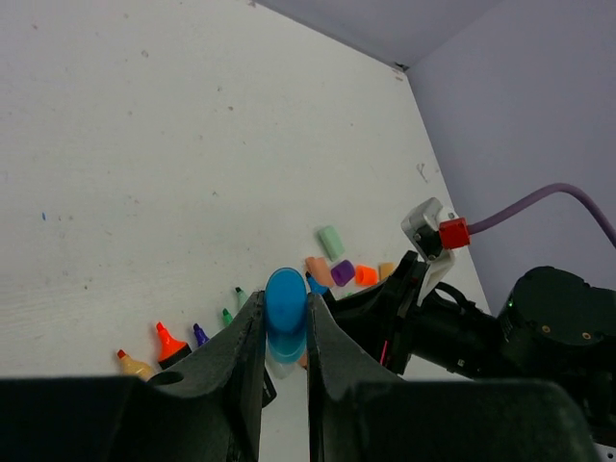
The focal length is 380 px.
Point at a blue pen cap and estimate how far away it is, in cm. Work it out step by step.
Position in the image: (286, 306)
Edges: (285, 268), (285, 365)
Span in the image = 365 - 268 = 97 px
Real span ≈ 3.5 cm
Depth = focal length · real span / span in the image = 380 · 3.5 / 97 = 13.7 cm
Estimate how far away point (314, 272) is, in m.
0.45
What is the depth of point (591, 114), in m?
0.68
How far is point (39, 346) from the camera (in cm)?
26.1
